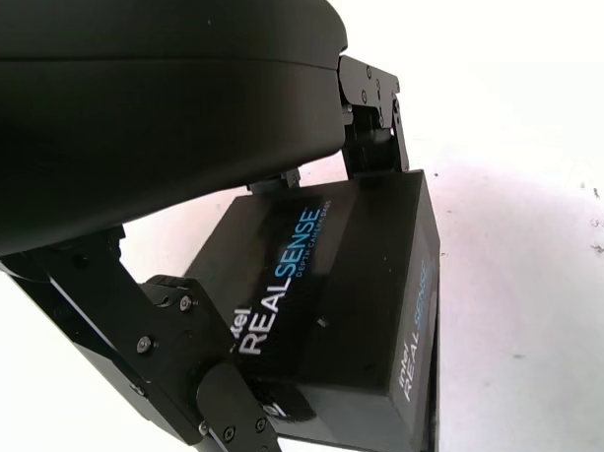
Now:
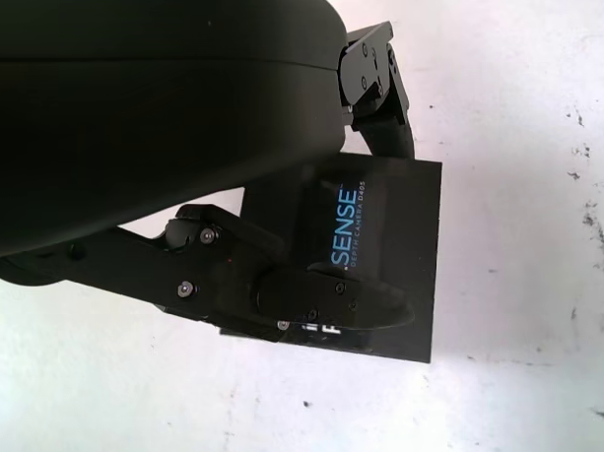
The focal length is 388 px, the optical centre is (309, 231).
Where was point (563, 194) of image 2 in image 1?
[588, 268]
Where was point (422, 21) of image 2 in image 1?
[422, 90]
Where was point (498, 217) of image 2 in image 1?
[518, 293]
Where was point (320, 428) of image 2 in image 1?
out of view
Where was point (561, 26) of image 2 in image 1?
[561, 99]
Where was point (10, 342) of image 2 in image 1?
out of view
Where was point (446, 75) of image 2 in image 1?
[450, 142]
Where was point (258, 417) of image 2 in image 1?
out of view
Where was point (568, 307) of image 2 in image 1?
out of view
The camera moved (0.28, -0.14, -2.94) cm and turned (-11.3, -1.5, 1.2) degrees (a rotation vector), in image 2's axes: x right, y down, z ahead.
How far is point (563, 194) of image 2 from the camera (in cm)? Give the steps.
Same point in image 1: (588, 268)
Lens distortion: small
Without the rotation = (588, 268) rotated by (11.3, 1.5, -1.2) degrees = (604, 185)
Disparity in x = 604 − 563 = 41 px
Pixels from centre = 604 − 309 = 295 px
Depth = (focal length × move right − pixels from centre × move ahead) ÷ disparity = (388 × 0.28 − 295 × (-2.94)) ÷ 41 = (108.64 − (-867.3)) ÷ 41 = 975.94 ÷ 41 = 23.8 cm
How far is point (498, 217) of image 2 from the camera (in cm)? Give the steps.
Same point in image 1: (518, 293)
Lens distortion: small
Without the rotation = (518, 293) rotated by (11.3, 1.5, -1.2) degrees = (529, 212)
Disparity in x = 529 − 498 = 31 px
Pixels from centre = 529 − 309 = 220 px
Depth = (focal length × move right − pixels from centre × move ahead) ÷ disparity = (388 × 0.28 − 220 × (-2.94)) ÷ 31 = (108.64 − (-646.8)) ÷ 31 = 755.44 ÷ 31 = 24.4 cm
